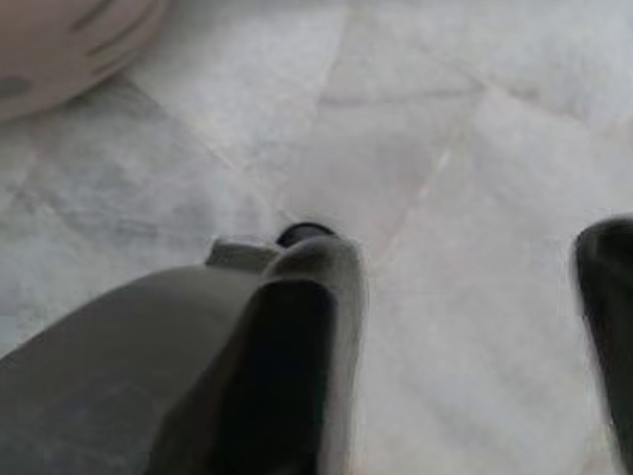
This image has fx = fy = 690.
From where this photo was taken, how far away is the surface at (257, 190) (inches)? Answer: It's roughly 24.2in from the lens.
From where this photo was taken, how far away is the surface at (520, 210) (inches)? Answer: It's roughly 23.9in from the lens.
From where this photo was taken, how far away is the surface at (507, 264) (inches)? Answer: It's roughly 24.1in from the lens.
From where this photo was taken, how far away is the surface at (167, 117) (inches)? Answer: It's roughly 24.0in from the lens.
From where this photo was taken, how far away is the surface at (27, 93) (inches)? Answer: It's roughly 20.7in from the lens.
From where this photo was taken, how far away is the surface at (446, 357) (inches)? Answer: It's roughly 24.5in from the lens.
